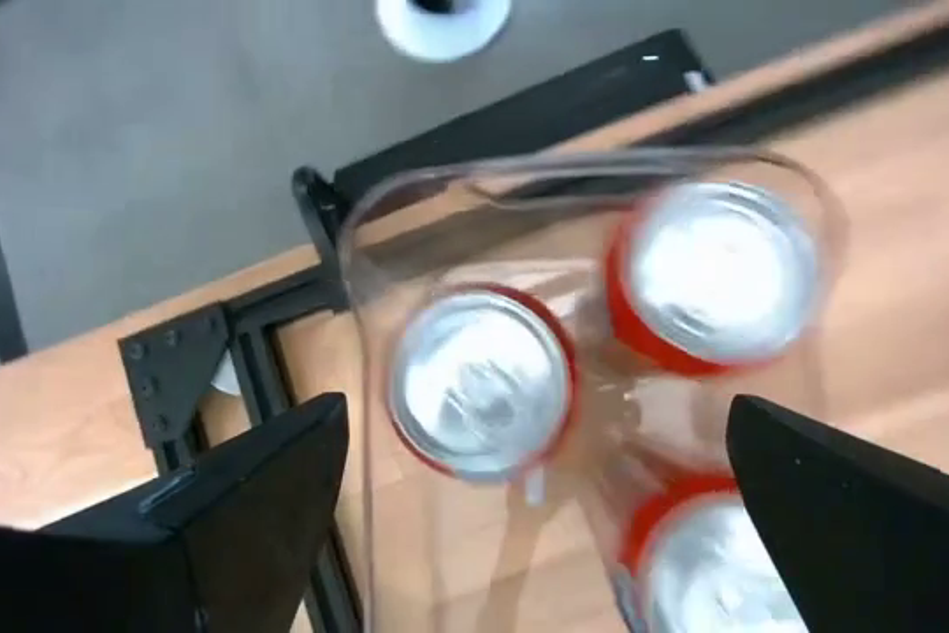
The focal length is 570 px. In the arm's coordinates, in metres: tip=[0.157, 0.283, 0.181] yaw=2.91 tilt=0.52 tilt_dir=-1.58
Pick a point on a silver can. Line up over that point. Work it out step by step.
Silver can: pixel (484, 366)
Where the gripper would land: (530, 418)
Gap right in the image: about -0.016 m
Gap up in the image: about 0.018 m
Image right, in the arm's axes = (cos(yaw), sin(yaw)) = (cos(2.91), sin(2.91)) = (-0.973, 0.230)
Image up, in the arm's axes = (-sin(yaw), cos(yaw)) = (-0.230, -0.973)
Move = gap right * image right + gap up * image up = -0.016 * (-0.973, 0.230) + 0.018 * (-0.230, -0.973) = (0.011, -0.021) m
Goal = tip + move = (0.157, 0.283) + (0.011, -0.021) = (0.168, 0.262) m
Length of the move = sqrt(0.011^2 + (-0.021)^2) = 0.024 m
Lined up already (within 0.02 m)? 0.024 >= 0.02, so no
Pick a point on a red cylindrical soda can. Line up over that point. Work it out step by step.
Red cylindrical soda can: pixel (710, 266)
Where the gripper would land: (530, 418)
Gap right in the image: about 0.056 m
Gap up in the image: about 0.045 m
Image right, in the arm's axes = (cos(yaw), sin(yaw)) = (cos(2.91), sin(2.91)) = (-0.973, 0.230)
Image up, in the arm's axes = (-sin(yaw), cos(yaw)) = (-0.230, -0.973)
Move = gap right * image right + gap up * image up = 0.056 * (-0.973, 0.230) + 0.045 * (-0.230, -0.973) = (-0.065, -0.031) m
Goal = tip + move = (0.157, 0.283) + (-0.065, -0.031) = (0.092, 0.252) m
Length of the move = sqrt((-0.065)^2 + (-0.031)^2) = 0.072 m
Lined up already (within 0.02 m)? 0.072 >= 0.02, so no
